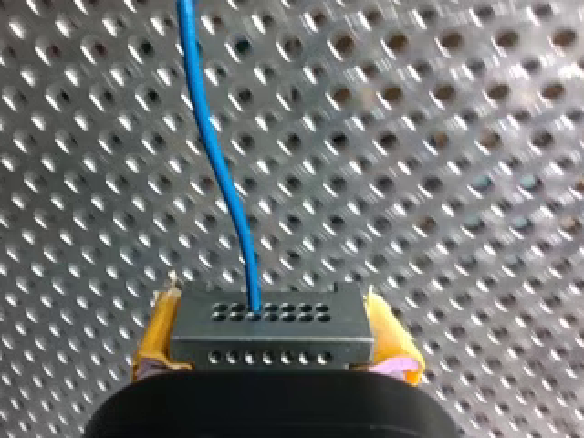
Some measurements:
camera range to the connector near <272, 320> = 114 millimetres.
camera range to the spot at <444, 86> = 221 millimetres.
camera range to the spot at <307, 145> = 236 millimetres.
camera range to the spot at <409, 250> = 255 millimetres.
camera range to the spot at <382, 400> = 80 millimetres.
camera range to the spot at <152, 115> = 235 millimetres.
